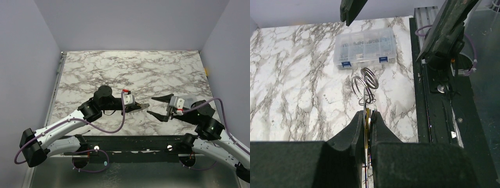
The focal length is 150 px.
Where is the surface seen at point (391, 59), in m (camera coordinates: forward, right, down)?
(0.495, 0.048, -0.116)

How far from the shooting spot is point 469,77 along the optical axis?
0.442m

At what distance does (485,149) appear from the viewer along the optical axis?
343 millimetres

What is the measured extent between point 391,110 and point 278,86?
0.390 m

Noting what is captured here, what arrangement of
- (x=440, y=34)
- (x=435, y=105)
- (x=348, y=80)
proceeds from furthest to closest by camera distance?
1. (x=348, y=80)
2. (x=435, y=105)
3. (x=440, y=34)

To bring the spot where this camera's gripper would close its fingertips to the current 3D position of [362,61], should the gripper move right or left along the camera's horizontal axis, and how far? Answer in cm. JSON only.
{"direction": "left", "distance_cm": 3.7}

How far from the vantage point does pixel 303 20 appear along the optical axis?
2.274 feet

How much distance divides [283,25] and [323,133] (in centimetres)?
61.4

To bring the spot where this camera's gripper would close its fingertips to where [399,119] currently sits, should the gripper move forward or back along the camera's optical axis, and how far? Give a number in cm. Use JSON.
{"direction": "forward", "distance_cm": 25.6}

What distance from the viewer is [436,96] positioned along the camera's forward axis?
16.78 inches

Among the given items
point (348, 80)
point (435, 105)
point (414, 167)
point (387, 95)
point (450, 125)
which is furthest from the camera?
point (348, 80)

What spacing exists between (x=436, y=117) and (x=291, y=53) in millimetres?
574

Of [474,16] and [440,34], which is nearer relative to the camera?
[440,34]

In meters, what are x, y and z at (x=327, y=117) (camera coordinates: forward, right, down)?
(0.434, -0.137, 0.061)

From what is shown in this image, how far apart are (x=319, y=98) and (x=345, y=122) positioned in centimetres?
12.2

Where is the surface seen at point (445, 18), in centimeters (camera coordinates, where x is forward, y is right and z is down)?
(9.5, 4.4, -4.9)

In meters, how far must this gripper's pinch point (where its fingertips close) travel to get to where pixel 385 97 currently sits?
0.297

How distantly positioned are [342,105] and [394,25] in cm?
38.0

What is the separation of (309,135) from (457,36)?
0.440 m

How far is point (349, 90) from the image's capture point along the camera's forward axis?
0.472m

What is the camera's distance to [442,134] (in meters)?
0.375

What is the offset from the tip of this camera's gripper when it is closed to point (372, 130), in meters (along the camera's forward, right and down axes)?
(-0.052, 0.005, 0.003)

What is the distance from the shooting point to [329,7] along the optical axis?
2.085ft

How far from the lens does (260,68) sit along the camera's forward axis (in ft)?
1.873

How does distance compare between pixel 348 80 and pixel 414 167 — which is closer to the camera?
pixel 414 167

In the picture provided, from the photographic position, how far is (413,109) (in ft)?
1.364

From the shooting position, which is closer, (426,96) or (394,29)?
(426,96)
